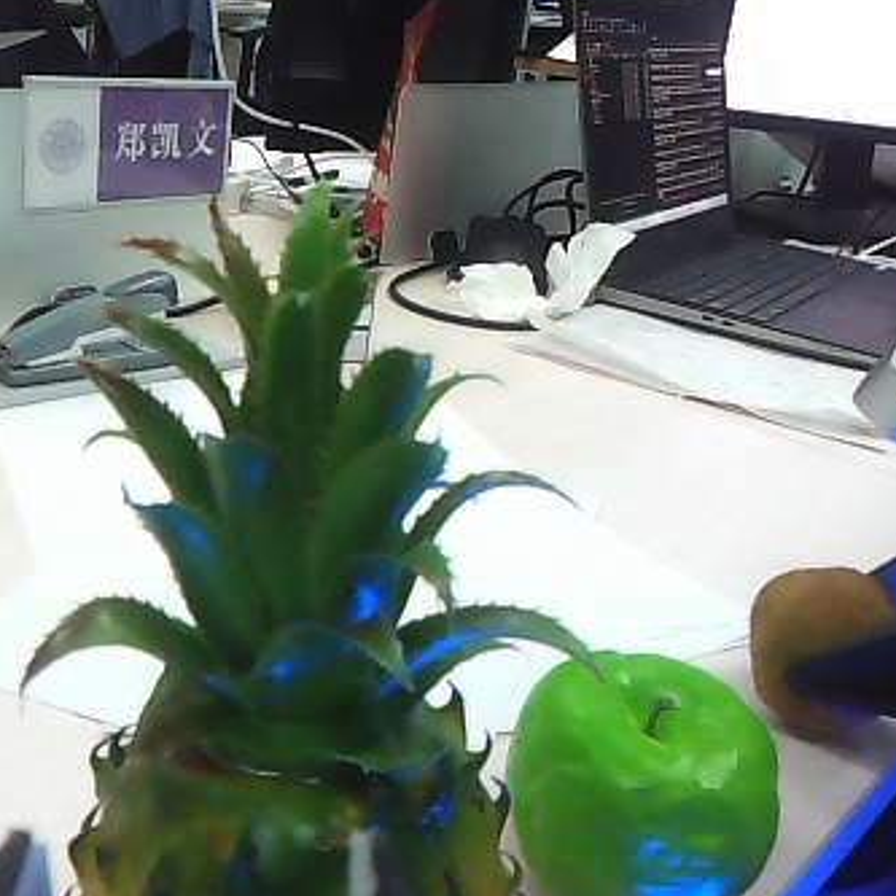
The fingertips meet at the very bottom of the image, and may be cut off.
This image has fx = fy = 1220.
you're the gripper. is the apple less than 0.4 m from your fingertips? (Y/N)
Y.
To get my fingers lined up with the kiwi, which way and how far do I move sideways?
Right by 0.190 m.
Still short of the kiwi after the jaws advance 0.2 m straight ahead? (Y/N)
Y.
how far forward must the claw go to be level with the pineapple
0.095 m.
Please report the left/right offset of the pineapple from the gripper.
Right by 0.004 m.
